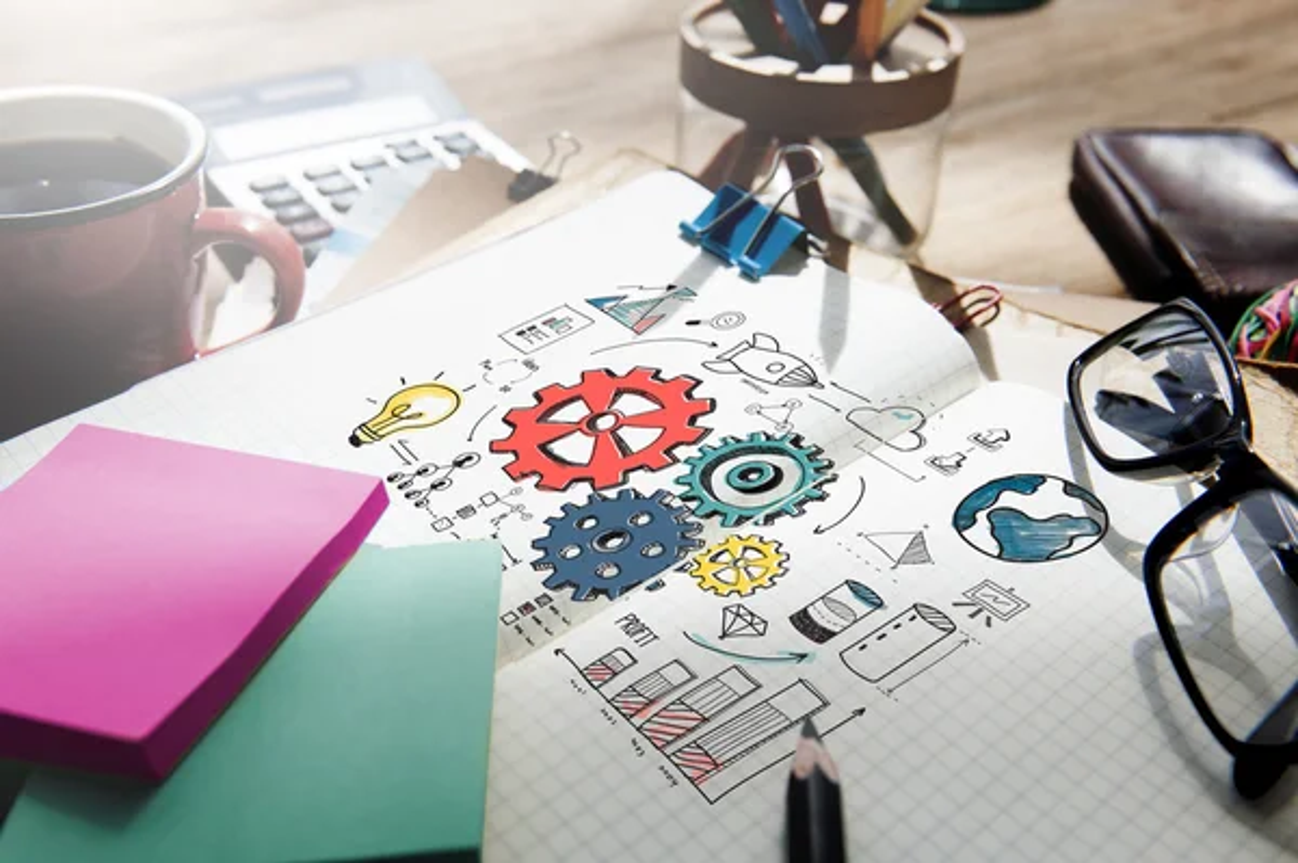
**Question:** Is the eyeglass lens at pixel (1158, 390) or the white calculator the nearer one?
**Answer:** The eyeglass lens.

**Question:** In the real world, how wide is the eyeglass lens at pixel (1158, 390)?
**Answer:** 43 millimetres.

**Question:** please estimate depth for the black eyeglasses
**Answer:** 527 millimetres.

